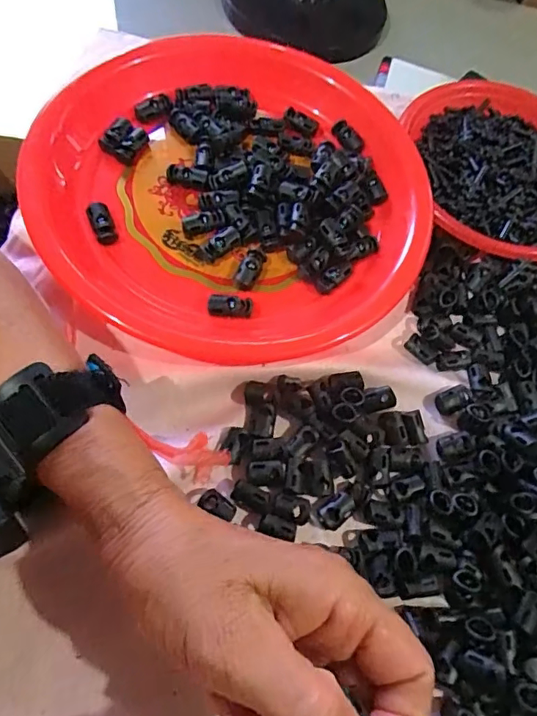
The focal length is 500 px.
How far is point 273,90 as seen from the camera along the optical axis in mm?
379

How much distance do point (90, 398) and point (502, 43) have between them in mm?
1622

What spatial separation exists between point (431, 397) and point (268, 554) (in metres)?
0.164

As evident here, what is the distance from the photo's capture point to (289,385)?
0.296m

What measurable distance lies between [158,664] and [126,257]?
22.8cm

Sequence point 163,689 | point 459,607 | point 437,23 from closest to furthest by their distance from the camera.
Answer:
point 163,689
point 459,607
point 437,23

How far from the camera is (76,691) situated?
229mm

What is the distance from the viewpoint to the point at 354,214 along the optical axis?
1.112ft

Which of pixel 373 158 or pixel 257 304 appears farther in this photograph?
pixel 373 158

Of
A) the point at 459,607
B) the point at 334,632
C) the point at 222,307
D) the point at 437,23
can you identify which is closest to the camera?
the point at 334,632

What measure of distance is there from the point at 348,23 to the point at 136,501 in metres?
1.289

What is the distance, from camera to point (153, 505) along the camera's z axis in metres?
0.197

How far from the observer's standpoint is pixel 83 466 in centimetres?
20.5

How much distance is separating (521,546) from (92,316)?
10.47 inches

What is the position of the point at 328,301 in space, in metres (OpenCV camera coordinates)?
(0.039, -0.037, 0.325)

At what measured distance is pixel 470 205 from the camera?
35.9 centimetres

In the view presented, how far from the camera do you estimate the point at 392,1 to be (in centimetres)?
127.6

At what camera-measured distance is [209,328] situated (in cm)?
30.4

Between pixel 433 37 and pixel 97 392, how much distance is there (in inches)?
60.41

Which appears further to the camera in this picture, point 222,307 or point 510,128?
point 510,128

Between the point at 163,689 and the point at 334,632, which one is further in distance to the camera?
the point at 163,689

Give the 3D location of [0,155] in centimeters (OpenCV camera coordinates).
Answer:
(-39.0, -29.5, 73.4)

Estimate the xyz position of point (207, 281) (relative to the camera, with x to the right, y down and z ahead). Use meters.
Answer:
(-0.038, -0.049, 0.321)
